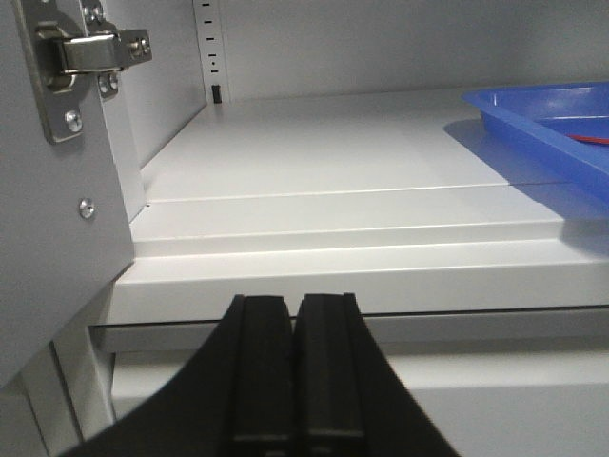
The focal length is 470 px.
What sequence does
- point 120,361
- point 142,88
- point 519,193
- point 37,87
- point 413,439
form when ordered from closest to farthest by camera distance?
point 413,439, point 37,87, point 120,361, point 519,193, point 142,88

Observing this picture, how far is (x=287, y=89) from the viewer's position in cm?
61.0

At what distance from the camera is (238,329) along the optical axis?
9.6cm

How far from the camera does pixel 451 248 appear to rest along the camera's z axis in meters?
0.23

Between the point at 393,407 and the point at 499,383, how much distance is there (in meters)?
0.18

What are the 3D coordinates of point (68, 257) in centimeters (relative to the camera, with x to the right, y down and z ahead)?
(-8.8, 1.9, 18.4)

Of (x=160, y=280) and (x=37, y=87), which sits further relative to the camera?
(x=160, y=280)

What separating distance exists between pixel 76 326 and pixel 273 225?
4.14 inches

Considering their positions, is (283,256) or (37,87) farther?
(283,256)

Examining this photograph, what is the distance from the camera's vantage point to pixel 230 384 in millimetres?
78

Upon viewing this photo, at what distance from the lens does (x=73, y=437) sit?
0.24 meters

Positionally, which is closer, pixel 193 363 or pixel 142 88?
pixel 193 363

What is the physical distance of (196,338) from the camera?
0.23 meters

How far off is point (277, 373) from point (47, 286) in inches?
4.85

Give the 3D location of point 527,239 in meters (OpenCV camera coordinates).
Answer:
(0.114, 0.015, 0.232)

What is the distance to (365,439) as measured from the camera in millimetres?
67

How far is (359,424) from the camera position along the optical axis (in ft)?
0.23

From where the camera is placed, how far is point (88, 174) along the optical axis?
0.656 ft

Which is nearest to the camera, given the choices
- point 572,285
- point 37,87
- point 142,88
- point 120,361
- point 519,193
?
point 37,87

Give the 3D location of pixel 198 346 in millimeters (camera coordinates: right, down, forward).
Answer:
(-47, 67, 229)

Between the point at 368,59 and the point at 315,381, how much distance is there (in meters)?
0.57

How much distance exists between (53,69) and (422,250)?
0.583ft

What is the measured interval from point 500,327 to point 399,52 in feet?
1.46
